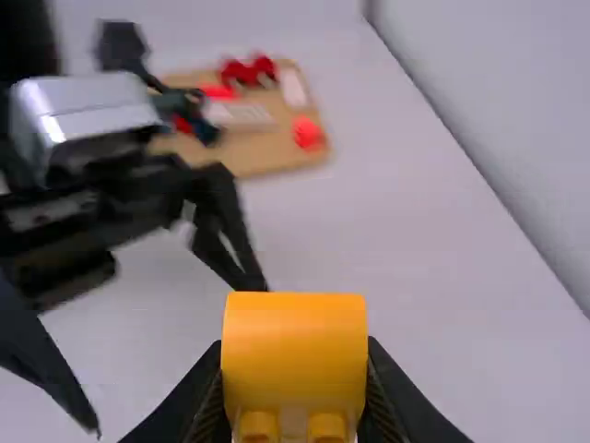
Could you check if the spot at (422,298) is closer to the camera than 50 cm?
Yep.
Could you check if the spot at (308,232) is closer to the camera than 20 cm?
Nope.
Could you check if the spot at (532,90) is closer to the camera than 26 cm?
Nope.
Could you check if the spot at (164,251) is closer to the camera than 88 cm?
Yep.
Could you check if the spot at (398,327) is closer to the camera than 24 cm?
Nope.
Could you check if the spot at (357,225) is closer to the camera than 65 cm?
Yep.
